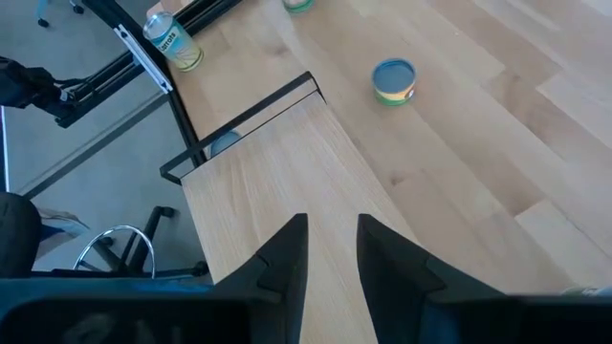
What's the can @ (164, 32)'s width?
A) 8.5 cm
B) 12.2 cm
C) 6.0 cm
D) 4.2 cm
C
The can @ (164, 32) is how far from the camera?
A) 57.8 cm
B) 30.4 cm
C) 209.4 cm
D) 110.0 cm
A
